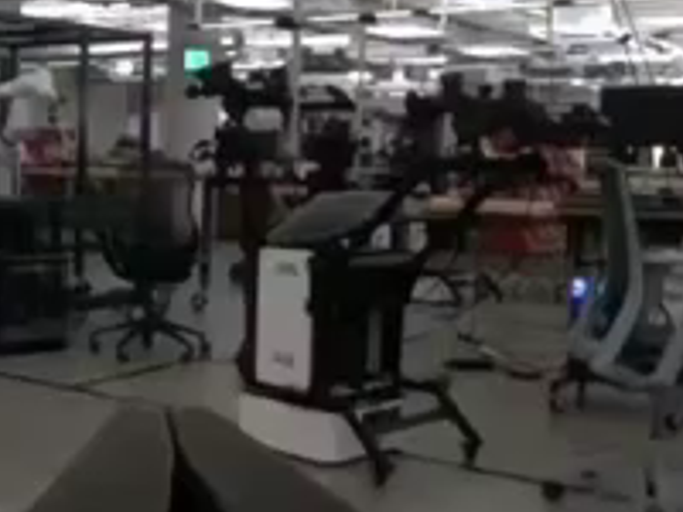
What distance is the spot at 664,131 from the camera at?
A) 8.3 m
B) 4.1 m
C) 2.0 m
D) 1.0 m
Answer: B
How far into the scene is the spot at 643,366, counting from the camera?
A) 5.9 m
B) 1.8 m
C) 4.0 m
D) 2.7 m
Answer: C
What's the depth to the spot at 568,18?
A) 8.3 m
B) 5.5 m
Answer: B
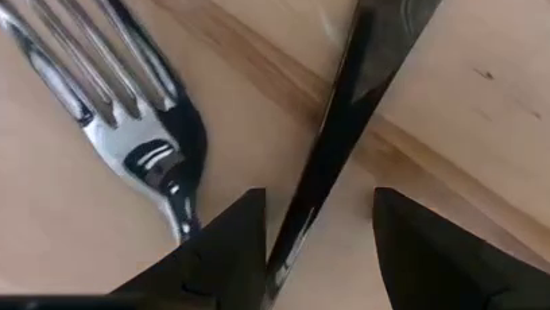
What distance is the spot at 449,209 from the camera at?
A) 0.1 m
B) 0.2 m
Answer: A
How far into the scene is the spot at 402,109, counting from the camera?
A) 0.1 m
B) 0.2 m
Answer: A
What's the depth to the spot at 232,89? Roughly is fine.
Answer: 0.1 m.
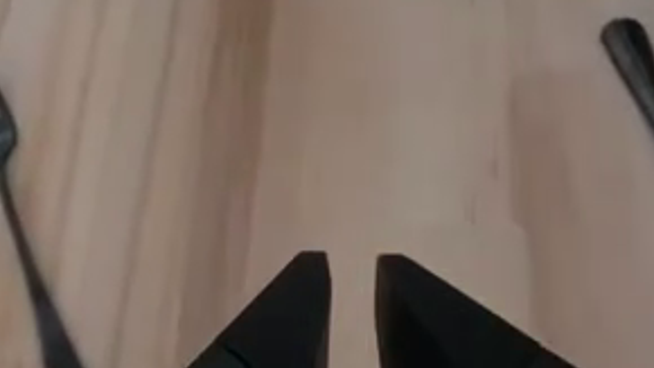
What distance is the spot at 612,143 from the camera at?
A) 0.3 m
B) 0.8 m
C) 0.5 m
D) 1.3 m
Answer: A
How far into the scene is the spot at 404,314, counting from the camera?
A) 0.1 m
B) 0.2 m
C) 0.3 m
Answer: A
What's the depth to the spot at 314,231?
A) 0.3 m
B) 0.2 m
C) 0.5 m
Answer: A
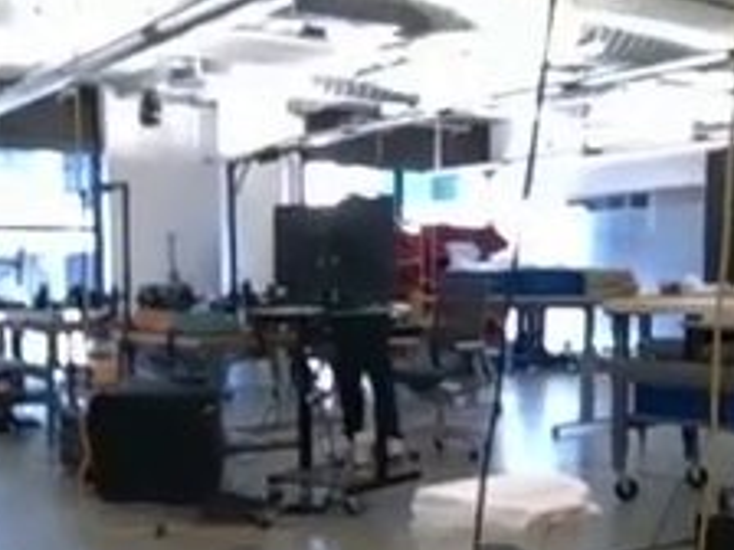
What distance is the spot at 319,414 from the camera at?
A) 3.1 m
B) 5.4 m
C) 1.8 m
Answer: B
How far into the scene is the spot at 37,358, counting from the camera?
A) 10.9 m
B) 5.4 m
Answer: B
What's the depth to the spot at 358,538?
A) 4.5 m
B) 9.7 m
C) 2.1 m
Answer: A
